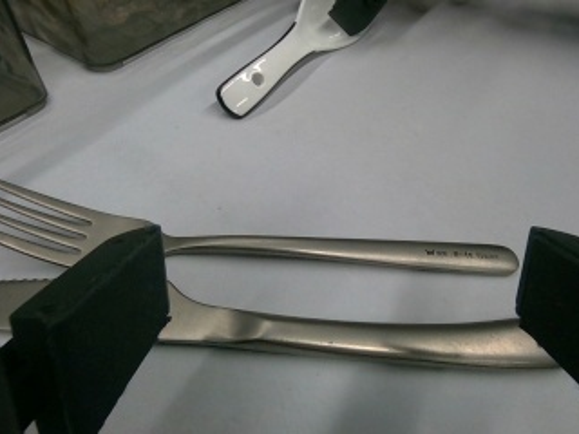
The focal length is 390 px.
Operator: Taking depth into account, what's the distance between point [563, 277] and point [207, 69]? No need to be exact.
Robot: 19 centimeters
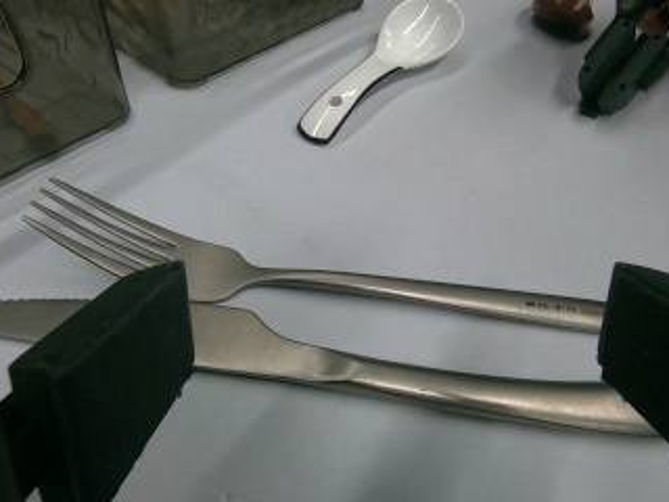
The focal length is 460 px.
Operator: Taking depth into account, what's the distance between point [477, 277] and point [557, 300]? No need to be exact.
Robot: 3 centimeters
